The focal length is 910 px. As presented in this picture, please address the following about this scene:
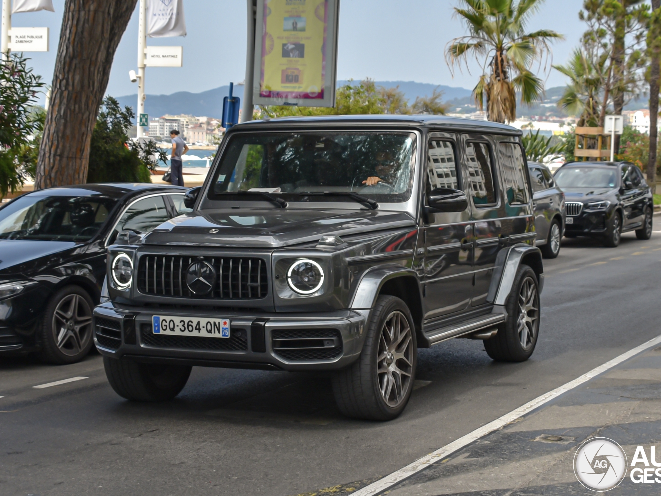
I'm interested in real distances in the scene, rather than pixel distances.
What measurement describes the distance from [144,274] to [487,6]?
876 inches

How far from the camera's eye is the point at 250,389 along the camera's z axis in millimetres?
6825

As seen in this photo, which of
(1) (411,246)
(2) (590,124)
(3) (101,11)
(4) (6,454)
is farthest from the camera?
(2) (590,124)

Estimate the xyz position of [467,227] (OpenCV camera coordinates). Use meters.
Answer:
(1.05, -0.16, 6.95)

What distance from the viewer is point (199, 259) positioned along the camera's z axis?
544 centimetres

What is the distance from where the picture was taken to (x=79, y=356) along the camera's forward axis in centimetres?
797

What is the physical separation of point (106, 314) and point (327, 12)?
988cm

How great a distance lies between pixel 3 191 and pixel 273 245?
954 cm

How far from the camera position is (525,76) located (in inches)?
1069

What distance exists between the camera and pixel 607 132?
30.5 metres

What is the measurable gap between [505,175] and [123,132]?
9.52 metres

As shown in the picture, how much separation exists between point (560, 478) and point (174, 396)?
2.95m

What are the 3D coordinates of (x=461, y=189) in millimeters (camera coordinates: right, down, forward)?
(1008, -453, 6985)

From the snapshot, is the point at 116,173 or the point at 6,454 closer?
the point at 6,454

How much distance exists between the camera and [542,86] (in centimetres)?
2741

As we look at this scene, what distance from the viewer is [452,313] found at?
6.71 meters

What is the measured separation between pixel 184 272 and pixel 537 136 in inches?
1025

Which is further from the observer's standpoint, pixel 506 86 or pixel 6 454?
pixel 506 86

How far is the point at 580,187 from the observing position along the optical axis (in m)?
20.6

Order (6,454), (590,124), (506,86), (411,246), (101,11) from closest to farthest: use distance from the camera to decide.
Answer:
(6,454) < (411,246) < (101,11) < (506,86) < (590,124)

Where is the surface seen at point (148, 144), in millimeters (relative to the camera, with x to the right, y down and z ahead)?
(-3117, -1762, 15594)

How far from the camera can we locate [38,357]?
7988 millimetres

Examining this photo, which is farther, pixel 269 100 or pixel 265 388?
pixel 269 100
